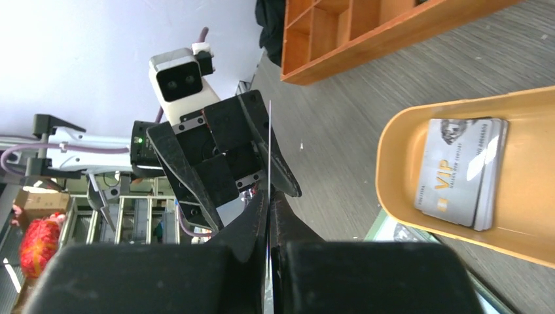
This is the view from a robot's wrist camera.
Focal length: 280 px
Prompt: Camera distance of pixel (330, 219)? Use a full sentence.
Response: Pixel (330, 219) has a depth from the camera of 40.2 cm.

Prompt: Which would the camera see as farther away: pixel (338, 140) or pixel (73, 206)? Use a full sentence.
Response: Of pixel (338, 140) and pixel (73, 206), the one farther from the camera is pixel (73, 206).

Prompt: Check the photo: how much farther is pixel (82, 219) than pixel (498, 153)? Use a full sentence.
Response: The range offset of pixel (82, 219) beyond pixel (498, 153) is 392.8 cm.

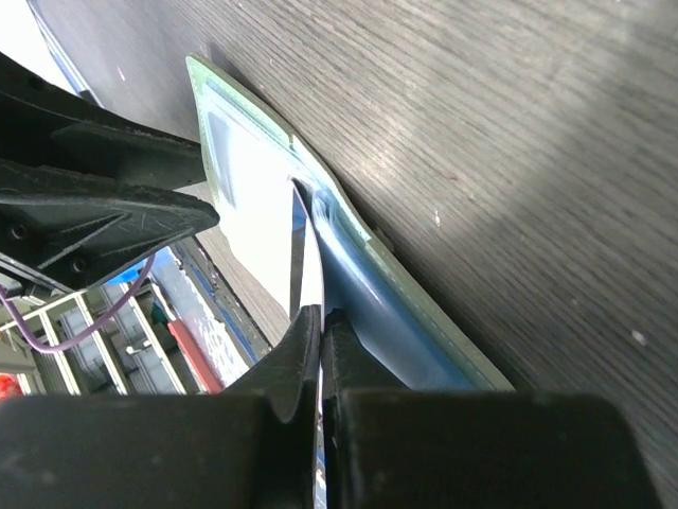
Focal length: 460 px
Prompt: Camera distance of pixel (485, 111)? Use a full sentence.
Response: Pixel (485, 111) has a depth from the camera of 7.9 cm.

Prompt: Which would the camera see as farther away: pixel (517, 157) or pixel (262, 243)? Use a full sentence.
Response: Of pixel (517, 157) and pixel (262, 243), the one farther from the camera is pixel (262, 243).

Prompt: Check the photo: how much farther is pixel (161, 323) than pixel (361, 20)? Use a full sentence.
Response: The range offset of pixel (161, 323) beyond pixel (361, 20) is 423.3 cm.

